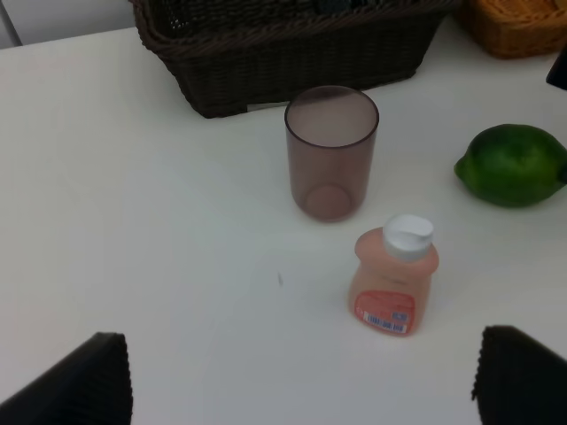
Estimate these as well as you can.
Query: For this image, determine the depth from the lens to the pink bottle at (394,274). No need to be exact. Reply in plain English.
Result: The camera is 326 millimetres from the pink bottle at (394,274).
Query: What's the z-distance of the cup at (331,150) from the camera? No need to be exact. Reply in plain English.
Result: 372 millimetres, roughly.
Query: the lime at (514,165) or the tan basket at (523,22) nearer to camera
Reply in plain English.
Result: It's the lime.
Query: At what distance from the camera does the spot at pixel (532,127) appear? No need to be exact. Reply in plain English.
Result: Maybe 440 millimetres.
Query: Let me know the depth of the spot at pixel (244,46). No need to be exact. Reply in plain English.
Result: 458 millimetres or so.
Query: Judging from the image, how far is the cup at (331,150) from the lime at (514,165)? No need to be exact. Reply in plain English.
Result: Just about 154 millimetres.
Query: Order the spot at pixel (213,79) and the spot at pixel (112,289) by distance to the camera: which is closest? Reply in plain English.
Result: The spot at pixel (112,289) is in front.
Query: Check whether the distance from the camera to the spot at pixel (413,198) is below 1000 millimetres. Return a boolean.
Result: True
